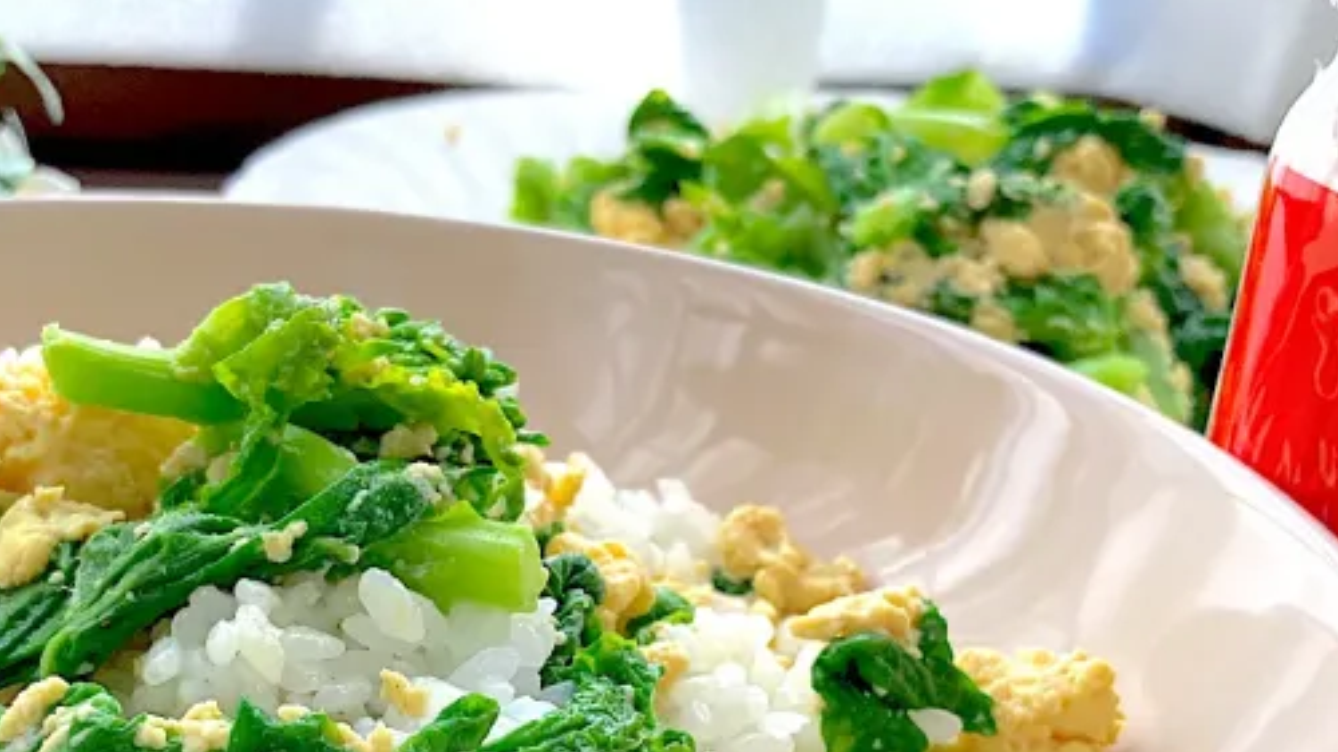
### I want to know how far the white plate seen at column 488, row 148 is from the camera. (in cm) Leave out the unit.
48.7

